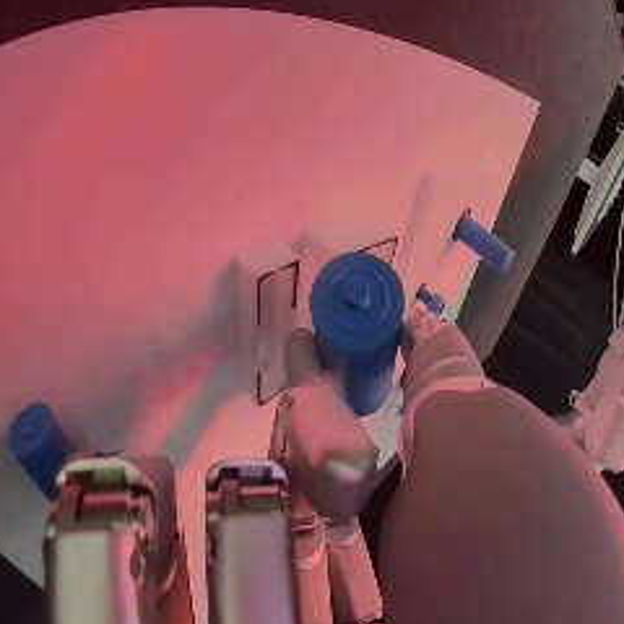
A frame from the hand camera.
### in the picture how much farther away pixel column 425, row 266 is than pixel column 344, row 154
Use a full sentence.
How much farther pixel column 425, row 266 is than pixel column 344, row 154 from the camera: 0.086 metres.

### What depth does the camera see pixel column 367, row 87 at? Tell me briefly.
Pixel column 367, row 87 sits 0.132 metres from the camera.

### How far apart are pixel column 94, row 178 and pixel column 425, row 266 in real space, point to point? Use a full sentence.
The straight-line distance between pixel column 94, row 178 and pixel column 425, row 266 is 0.193 metres.

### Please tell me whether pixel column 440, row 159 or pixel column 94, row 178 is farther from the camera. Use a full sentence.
Of the two, pixel column 440, row 159 and pixel column 94, row 178, the farther is pixel column 440, row 159.

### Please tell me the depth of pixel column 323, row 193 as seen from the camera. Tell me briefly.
The camera depth at pixel column 323, row 193 is 0.143 metres.

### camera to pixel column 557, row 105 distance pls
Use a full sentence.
From where the picture was taken, pixel column 557, row 105 is about 0.286 metres away.

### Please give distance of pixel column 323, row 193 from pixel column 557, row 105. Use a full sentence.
Between pixel column 323, row 193 and pixel column 557, row 105, the distance is 0.307 metres.

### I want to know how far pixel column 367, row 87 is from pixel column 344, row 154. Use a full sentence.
Measured point to point, pixel column 367, row 87 and pixel column 344, row 154 are 0.024 metres apart.

